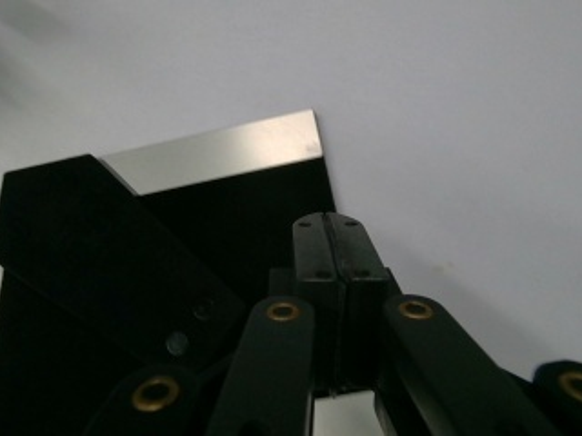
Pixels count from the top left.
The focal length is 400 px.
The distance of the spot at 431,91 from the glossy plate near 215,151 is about 11.1 centimeters.
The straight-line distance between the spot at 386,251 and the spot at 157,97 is 15.2 centimeters.
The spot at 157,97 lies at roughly 22.1 centimeters from the camera.
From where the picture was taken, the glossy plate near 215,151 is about 19.7 centimeters away.
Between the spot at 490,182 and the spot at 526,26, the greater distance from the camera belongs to the spot at 526,26.
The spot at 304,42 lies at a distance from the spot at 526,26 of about 11.5 centimeters.
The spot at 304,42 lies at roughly 22.1 centimeters from the camera.
